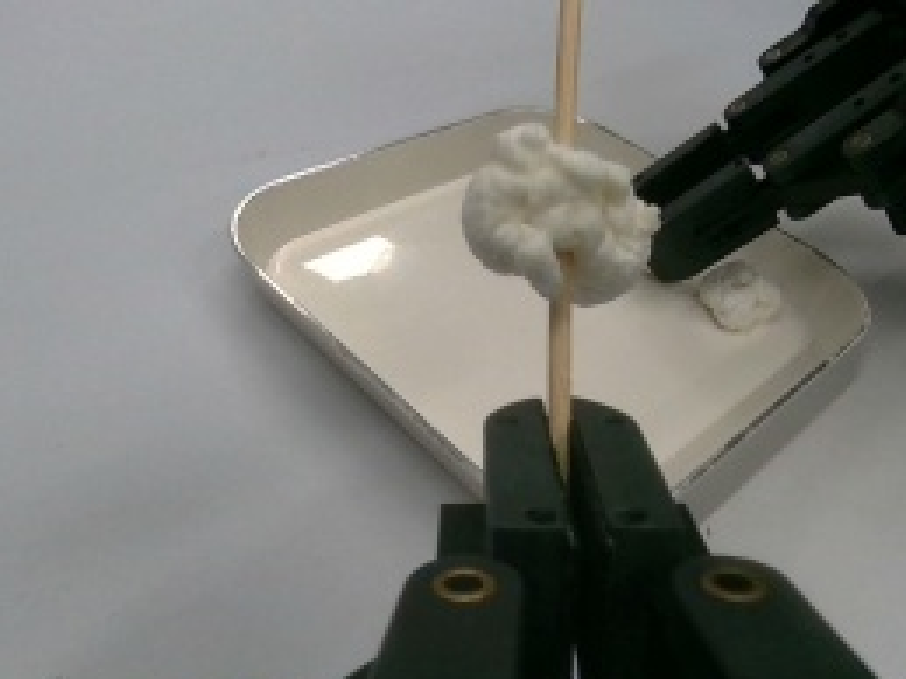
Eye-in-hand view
the lumpy white marshmallow at pixel (736, 292) aperture needed: 0.9 inches
the lumpy white marshmallow at pixel (736, 292) depth value: 9.1 inches
line length the white tray at pixel (432, 327) to the lumpy white marshmallow at pixel (736, 292): 3.7 inches
closer to camera (the white tray at pixel (432, 327) vs the thin wooden stick at pixel (561, 411)): The thin wooden stick
